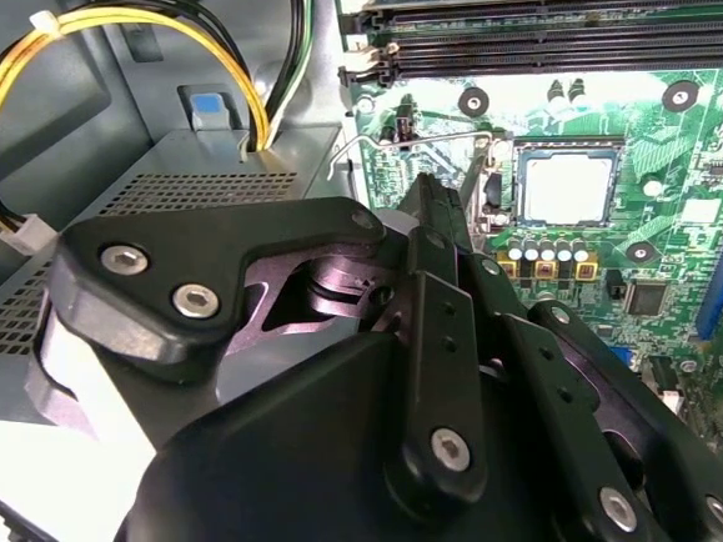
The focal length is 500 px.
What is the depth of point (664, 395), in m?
0.25
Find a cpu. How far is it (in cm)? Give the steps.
Position in the image: (566, 186)
Edges: (518, 186), (613, 186)
Apparent span = 613 - 518 = 95 px
Actual span ≈ 3.8 cm
Depth = focal length * actual span / apparent span = 500 * 3.8 / 95 = 20.0 cm
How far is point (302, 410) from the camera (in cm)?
6.7
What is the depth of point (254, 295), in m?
0.10
